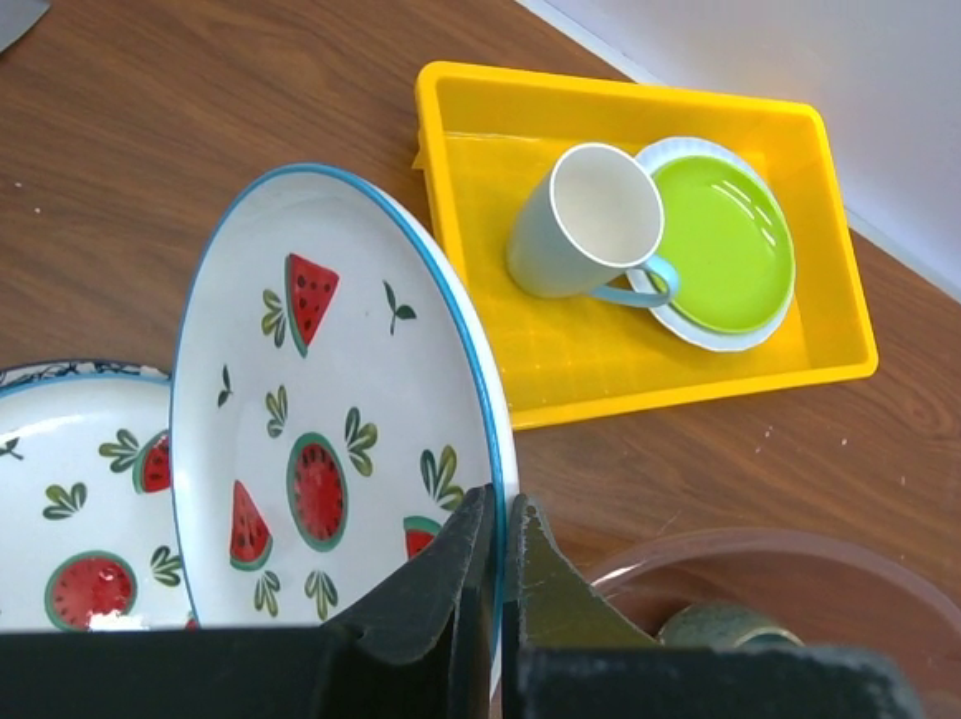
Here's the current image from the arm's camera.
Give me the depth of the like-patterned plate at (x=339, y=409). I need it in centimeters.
19.0 centimeters.
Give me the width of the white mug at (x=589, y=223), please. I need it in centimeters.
9.2 centimeters.
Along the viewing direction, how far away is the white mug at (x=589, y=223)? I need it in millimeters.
438 millimeters.
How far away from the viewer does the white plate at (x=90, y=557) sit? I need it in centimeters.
32.4 centimeters.
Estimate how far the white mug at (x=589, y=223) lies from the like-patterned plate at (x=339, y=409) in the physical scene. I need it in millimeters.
292 millimeters.
